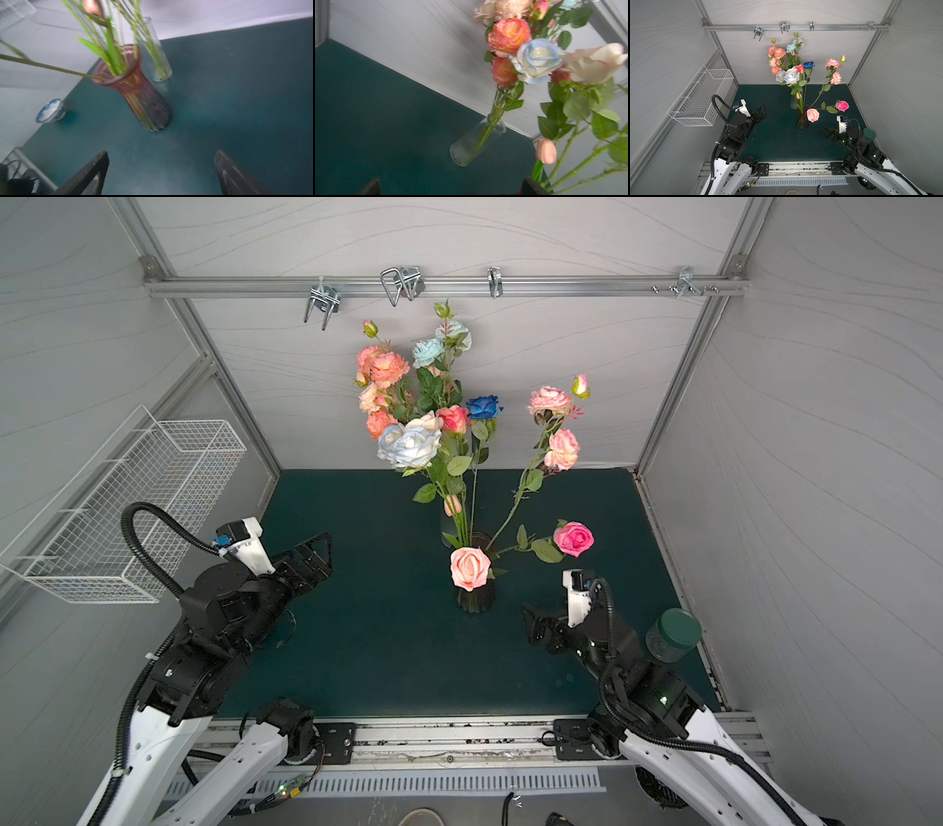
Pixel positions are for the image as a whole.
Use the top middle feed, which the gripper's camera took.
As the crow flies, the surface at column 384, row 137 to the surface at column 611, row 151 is 47.0 cm.
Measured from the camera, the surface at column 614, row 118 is 23.7 cm away.
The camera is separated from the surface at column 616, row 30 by 58.0 cm.
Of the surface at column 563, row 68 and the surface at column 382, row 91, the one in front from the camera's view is the surface at column 563, row 68.
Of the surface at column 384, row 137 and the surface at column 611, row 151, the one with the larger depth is the surface at column 384, row 137.
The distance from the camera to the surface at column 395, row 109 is 46.5 cm.
